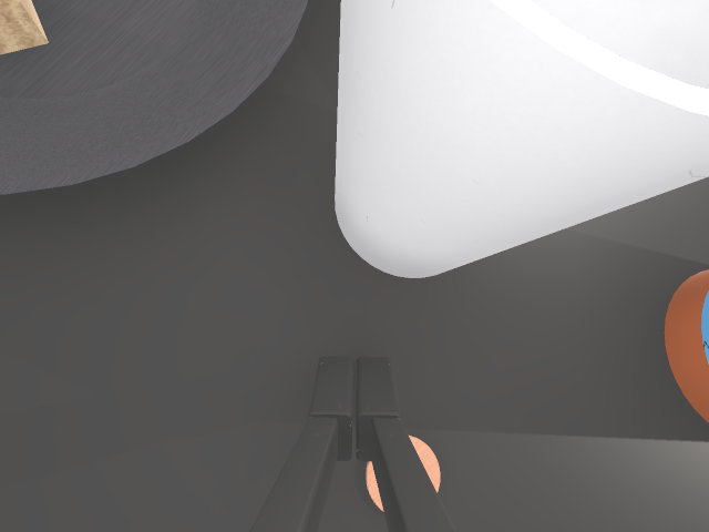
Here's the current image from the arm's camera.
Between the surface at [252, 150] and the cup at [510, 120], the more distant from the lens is the surface at [252, 150].
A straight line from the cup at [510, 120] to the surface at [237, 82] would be 11.2 centimeters long.
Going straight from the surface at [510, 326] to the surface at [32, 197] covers 16.5 centimeters.
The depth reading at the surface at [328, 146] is 15.8 centimeters.
